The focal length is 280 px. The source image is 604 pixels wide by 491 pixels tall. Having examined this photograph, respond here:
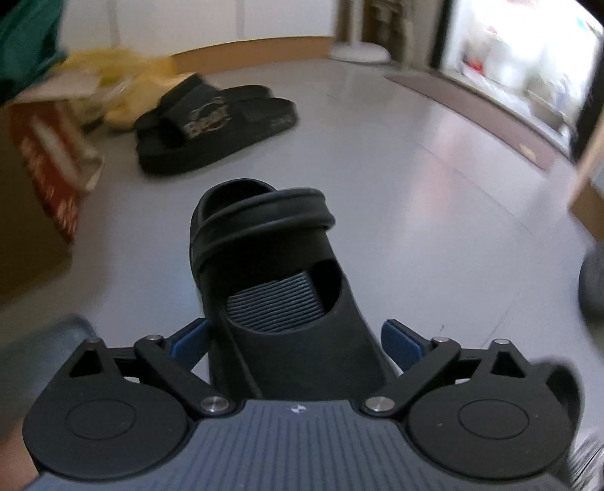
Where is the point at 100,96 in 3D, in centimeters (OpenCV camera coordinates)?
(-32.4, -25.9, 31.2)

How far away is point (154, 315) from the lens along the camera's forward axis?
218mm

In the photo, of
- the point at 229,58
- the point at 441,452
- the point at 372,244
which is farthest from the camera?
the point at 229,58

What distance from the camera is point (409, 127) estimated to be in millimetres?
482

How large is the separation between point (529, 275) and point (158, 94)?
0.678m

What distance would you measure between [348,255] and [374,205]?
87 millimetres

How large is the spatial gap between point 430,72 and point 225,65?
811mm

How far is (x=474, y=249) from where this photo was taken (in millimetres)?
291

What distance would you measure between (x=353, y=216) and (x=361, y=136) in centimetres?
20.5

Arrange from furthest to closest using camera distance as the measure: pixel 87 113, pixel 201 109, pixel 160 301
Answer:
pixel 87 113 → pixel 201 109 → pixel 160 301

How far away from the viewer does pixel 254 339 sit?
11.4cm

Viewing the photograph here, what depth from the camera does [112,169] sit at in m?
0.354

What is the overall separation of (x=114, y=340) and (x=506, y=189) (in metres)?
0.593

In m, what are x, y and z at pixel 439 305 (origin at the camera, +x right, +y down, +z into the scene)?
(0.134, 0.047, 0.243)

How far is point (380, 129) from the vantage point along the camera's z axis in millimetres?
461

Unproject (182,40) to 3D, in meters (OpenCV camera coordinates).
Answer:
(-0.321, -0.587, 0.544)

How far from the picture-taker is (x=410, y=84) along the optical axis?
708mm

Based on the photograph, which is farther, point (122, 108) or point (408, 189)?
point (122, 108)

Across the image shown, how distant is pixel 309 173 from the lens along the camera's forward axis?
13.95 inches

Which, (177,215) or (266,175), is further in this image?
(266,175)

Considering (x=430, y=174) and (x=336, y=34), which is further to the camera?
(x=336, y=34)

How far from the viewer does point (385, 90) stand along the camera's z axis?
2.076 ft

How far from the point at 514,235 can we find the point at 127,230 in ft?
1.669
